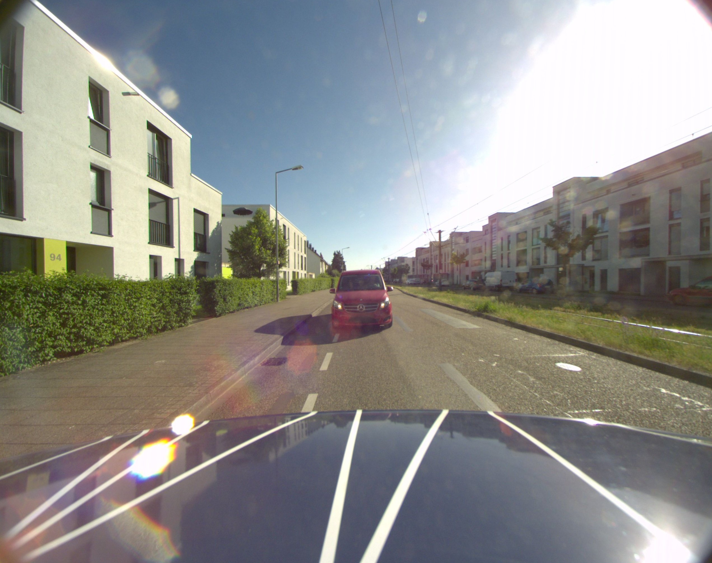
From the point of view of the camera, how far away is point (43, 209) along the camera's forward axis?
24.1ft

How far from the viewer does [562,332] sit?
6.08 meters

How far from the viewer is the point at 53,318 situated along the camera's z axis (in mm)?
4484

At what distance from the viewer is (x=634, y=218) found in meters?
22.9

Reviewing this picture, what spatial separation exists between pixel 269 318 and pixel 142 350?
4.89 metres

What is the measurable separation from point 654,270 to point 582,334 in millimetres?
22437

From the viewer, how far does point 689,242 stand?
19037 millimetres

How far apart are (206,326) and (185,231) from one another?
24.2 ft

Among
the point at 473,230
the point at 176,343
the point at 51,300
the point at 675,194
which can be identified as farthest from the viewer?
the point at 473,230

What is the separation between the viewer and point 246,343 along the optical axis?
6578mm

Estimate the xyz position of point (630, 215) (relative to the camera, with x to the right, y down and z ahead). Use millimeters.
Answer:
(26410, -6320, 24111)

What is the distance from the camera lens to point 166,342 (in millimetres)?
6459

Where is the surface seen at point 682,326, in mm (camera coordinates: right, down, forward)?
(10525, 1463, 8040)

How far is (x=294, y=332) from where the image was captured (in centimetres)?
801

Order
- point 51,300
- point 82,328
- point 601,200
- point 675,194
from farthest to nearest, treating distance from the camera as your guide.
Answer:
point 601,200 > point 675,194 > point 82,328 > point 51,300

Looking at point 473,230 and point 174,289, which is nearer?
point 174,289

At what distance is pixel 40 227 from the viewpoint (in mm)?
7269

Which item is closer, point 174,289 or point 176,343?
point 176,343

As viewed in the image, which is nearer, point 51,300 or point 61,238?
point 51,300

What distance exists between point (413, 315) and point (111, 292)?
960 cm

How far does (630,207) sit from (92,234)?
1530 inches

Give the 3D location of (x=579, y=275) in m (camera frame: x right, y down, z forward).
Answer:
(23.30, -0.63, 26.13)

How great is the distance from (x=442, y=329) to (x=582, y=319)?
6377 mm
